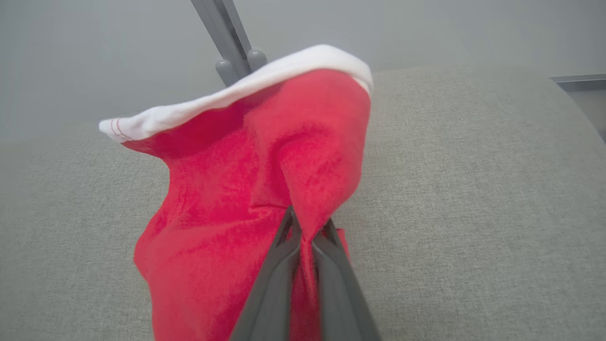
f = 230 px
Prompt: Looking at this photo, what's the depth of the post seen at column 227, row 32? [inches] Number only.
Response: 18.2

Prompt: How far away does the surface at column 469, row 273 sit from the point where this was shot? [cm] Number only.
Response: 14.4

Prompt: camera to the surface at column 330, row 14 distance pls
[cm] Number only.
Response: 43.3

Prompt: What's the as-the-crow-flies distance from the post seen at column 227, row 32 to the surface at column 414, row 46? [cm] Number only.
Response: 38.8

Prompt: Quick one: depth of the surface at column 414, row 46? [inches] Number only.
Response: 19.4

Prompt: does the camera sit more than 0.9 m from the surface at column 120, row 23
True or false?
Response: False

